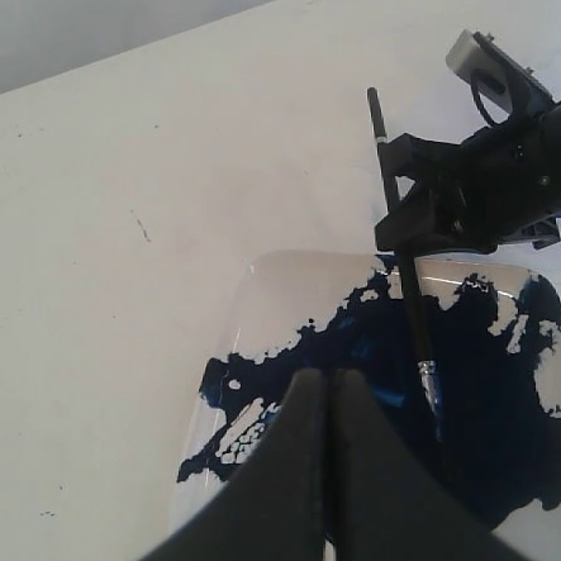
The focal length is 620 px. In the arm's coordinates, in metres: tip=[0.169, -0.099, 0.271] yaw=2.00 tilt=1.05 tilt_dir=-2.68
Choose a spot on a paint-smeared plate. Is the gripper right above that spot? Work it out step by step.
Paint-smeared plate: at (327, 312)
Where the gripper would land: below the image
Error right in the image ~ -0.014 m
Error up in the image ~ 0.205 m
Image right, in the arm's axes = (cos(yaw), sin(yaw)) = (cos(2.00), sin(2.00)) = (-0.416, 0.909)
Image up, in the arm's axes = (-sin(yaw), cos(yaw)) = (-0.909, -0.416)
Move = error right * image right + error up * image up = -0.014 * (-0.416, 0.909) + 0.205 * (-0.909, -0.416) = (-0.181, -0.098) m
New position = tip + move = (0.169, -0.099) + (-0.181, -0.098) = (-0.012, -0.197) m
Length of the move = sqrt((-0.181)**2 + (-0.098)**2) = 0.206 m
Lined up (within 0.02 m)? 0.206 >= 0.02, so no
